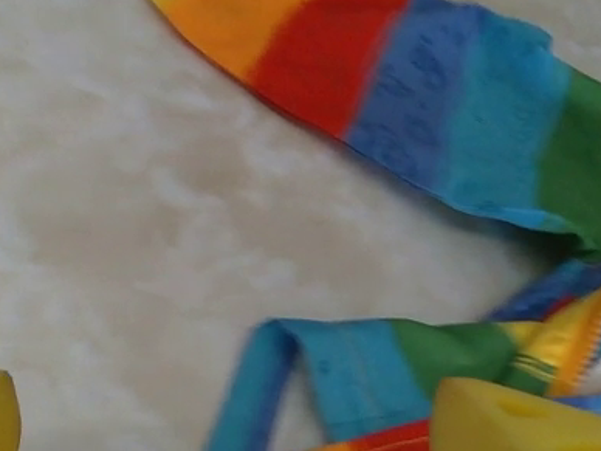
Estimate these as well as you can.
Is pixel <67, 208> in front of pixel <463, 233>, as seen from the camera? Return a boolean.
true
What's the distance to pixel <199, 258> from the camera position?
approximately 26.1 centimeters
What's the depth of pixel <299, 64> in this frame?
approximately 33.7 centimeters
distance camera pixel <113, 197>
approximately 26.0 centimeters
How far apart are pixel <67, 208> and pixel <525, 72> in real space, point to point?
approximately 28.5 centimeters
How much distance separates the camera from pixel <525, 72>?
approximately 38.5 centimeters
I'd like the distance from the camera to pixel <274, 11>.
approximately 34.9 centimeters
